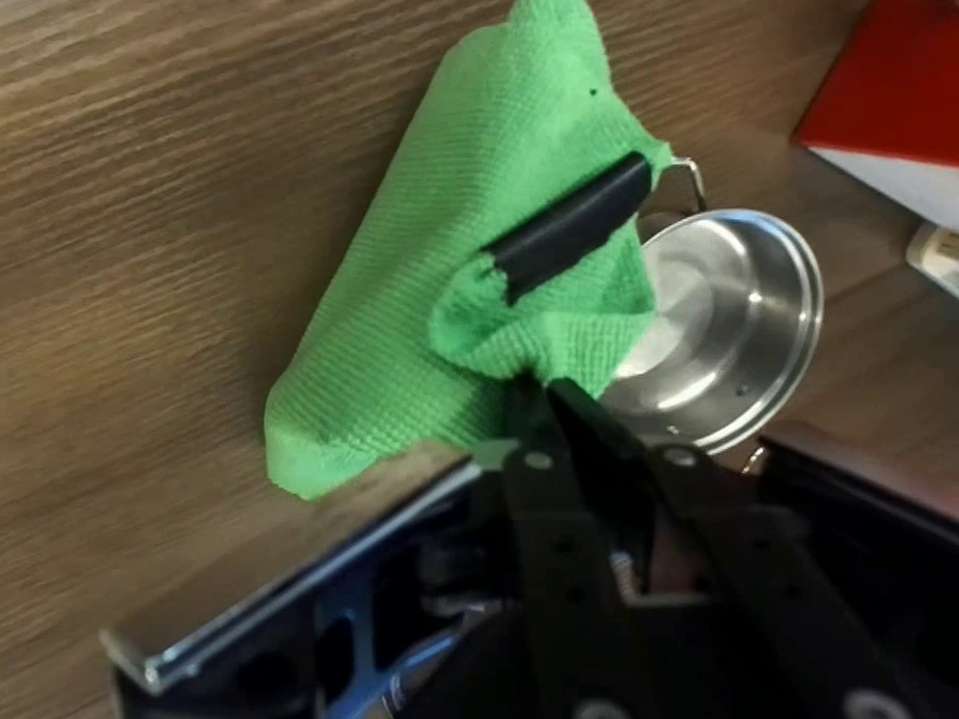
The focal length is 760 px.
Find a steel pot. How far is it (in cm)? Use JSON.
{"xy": [735, 325], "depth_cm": 30.0}
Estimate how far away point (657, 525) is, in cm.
10.8
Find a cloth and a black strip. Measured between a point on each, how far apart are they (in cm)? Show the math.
Cloth: pixel (410, 313), depth ~ 17.3 cm
Black strip: pixel (570, 225), depth ~ 16.7 cm
Difference across the image ~ 4.0 cm
Depth difference = 17.3 - 16.7 = 0.6 cm
Distance = sqrt(difference across the image**2 + depth difference**2) = sqrt(4.0**2 + 0.6**2) = 4.0 cm
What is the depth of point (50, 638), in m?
0.291
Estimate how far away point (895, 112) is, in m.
0.248
